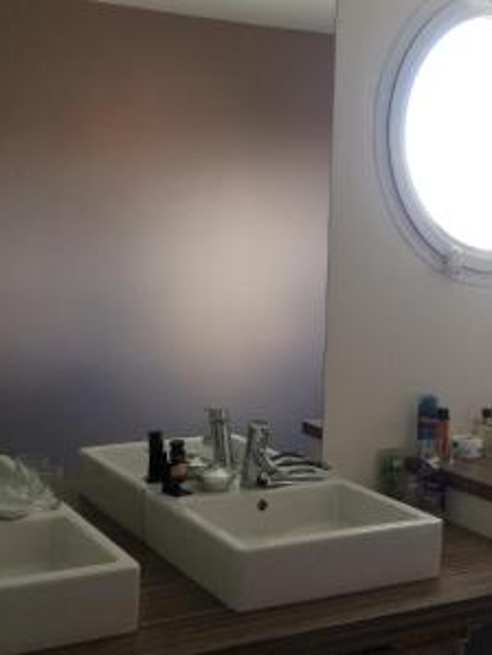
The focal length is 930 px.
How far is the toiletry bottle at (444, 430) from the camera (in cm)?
237.7
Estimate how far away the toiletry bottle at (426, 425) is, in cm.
237.7
